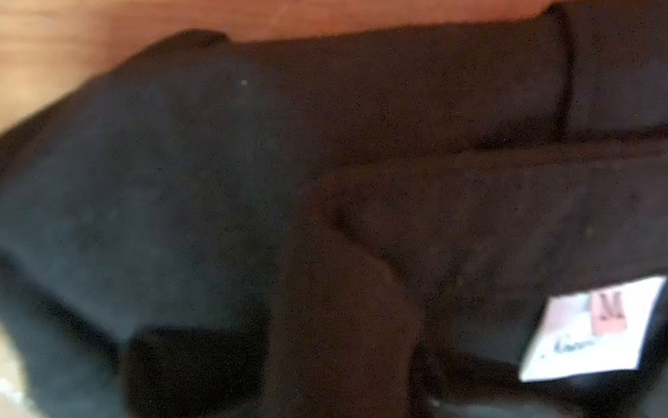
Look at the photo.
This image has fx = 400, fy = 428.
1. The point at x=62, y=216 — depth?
~9.2cm
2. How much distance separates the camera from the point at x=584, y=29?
~8.4cm
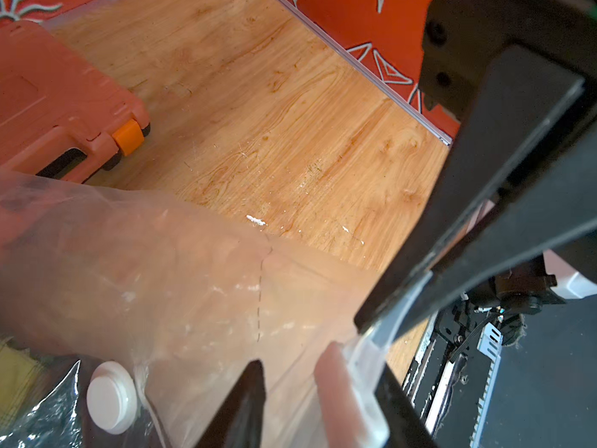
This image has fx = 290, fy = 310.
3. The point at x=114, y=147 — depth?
~36.1cm
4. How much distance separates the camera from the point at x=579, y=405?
~45.0cm
